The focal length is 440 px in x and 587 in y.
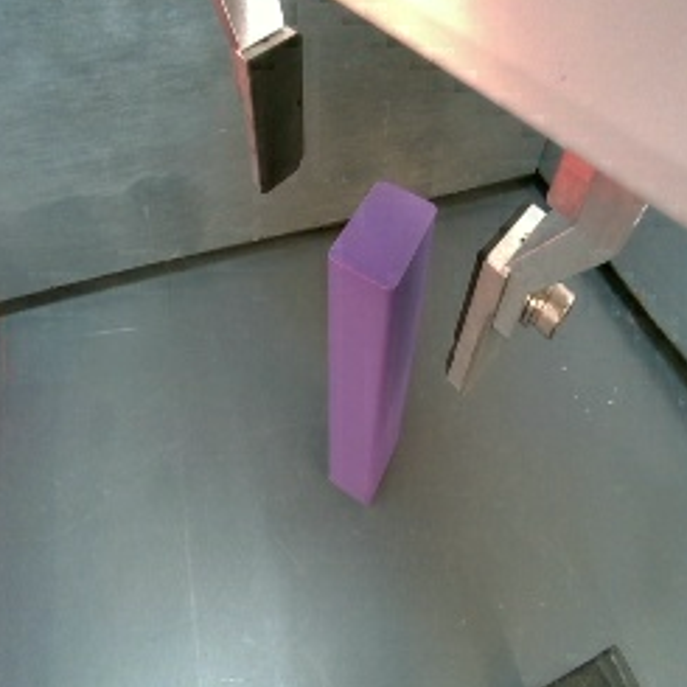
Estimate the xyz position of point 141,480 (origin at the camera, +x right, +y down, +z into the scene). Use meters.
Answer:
(-0.091, 0.046, 0.195)

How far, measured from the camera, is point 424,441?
0.682ft

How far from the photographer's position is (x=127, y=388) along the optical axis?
0.22 m

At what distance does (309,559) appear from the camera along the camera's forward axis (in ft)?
0.59

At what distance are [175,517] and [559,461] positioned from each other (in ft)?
0.57

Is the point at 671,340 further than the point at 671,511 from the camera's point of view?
Yes

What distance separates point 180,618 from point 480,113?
0.28 meters

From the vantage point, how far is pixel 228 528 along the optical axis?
0.18 metres

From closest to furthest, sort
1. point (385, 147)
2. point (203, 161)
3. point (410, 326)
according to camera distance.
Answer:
point (410, 326)
point (203, 161)
point (385, 147)

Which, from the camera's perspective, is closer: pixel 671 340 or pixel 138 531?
pixel 138 531

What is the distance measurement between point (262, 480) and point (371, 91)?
0.19m

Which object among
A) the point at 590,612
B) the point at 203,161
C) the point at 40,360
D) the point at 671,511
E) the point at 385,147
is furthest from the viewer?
the point at 385,147

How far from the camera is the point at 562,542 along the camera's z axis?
186 mm

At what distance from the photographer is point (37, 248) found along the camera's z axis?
0.24m

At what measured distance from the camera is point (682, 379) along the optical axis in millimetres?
228

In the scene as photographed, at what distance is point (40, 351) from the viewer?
229 millimetres

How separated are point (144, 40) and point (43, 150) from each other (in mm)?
71

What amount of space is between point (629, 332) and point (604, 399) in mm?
43

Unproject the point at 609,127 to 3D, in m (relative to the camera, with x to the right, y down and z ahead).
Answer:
(0.038, -0.023, 0.062)

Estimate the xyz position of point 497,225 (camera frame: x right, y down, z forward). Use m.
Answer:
(0.100, -0.057, 0.287)

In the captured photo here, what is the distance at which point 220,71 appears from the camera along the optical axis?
0.819ft

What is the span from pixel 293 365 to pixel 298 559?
76 mm
